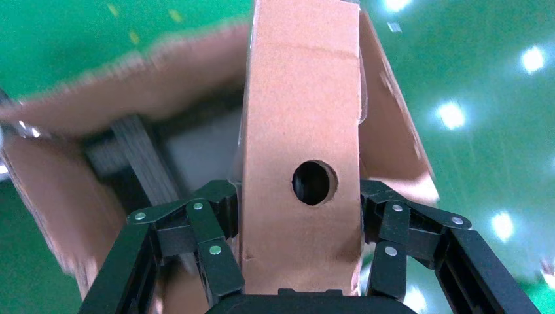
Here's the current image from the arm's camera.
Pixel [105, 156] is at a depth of 422 millimetres.
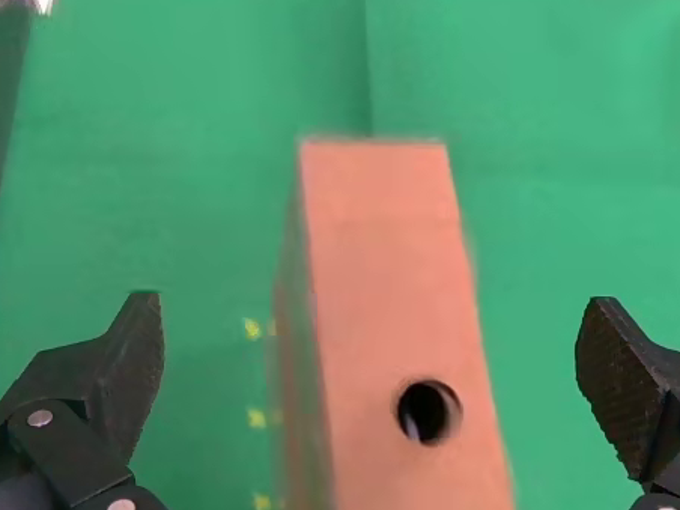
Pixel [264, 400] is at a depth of 405 millimetres.
